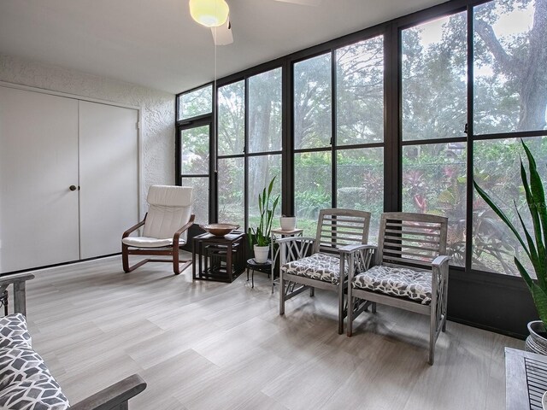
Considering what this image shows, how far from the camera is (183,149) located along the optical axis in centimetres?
524

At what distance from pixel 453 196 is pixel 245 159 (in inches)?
99.7

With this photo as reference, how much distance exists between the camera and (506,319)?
228 cm

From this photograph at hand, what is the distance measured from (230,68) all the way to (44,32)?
1.99m

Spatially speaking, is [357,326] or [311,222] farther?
[311,222]

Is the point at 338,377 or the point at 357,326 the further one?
the point at 357,326

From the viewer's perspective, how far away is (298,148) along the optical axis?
354 cm

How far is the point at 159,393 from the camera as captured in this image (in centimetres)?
163

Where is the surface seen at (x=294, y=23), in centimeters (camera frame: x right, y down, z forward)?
(20, -170, 285)

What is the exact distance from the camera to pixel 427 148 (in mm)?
2645

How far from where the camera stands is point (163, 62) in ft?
12.5

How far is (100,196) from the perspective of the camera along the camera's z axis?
4.43 m

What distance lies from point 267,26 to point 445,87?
5.56ft

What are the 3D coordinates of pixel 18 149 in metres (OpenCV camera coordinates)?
(-3.11, -0.67, 3.70)

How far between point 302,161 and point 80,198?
10.3ft

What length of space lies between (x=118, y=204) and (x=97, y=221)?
0.38m

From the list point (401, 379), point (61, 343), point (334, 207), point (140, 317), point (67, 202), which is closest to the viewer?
point (401, 379)

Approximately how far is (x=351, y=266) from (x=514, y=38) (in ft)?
6.85

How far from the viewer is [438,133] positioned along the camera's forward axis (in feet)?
8.48

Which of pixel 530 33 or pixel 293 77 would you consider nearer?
pixel 530 33

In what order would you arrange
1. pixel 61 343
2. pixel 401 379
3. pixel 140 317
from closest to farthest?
1. pixel 401 379
2. pixel 61 343
3. pixel 140 317

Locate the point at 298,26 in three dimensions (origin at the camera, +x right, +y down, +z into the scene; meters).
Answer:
(0.24, -1.71, 2.91)

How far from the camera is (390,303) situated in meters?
2.09
